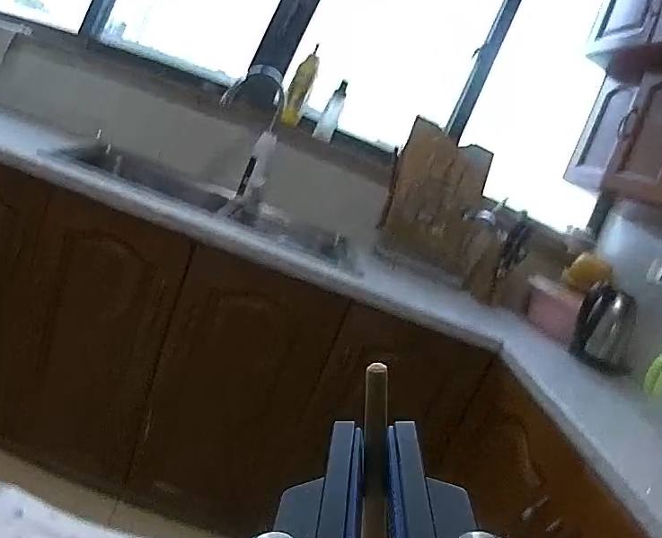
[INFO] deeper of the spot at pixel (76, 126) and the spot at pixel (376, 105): The spot at pixel (376, 105)
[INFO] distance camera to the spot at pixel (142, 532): 1.21 metres
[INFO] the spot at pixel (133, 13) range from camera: 1.68 metres
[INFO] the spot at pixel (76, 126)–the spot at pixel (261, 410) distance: 1.06 metres
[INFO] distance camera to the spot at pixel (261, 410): 1.22 metres
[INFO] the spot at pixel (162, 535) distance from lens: 1.23 metres
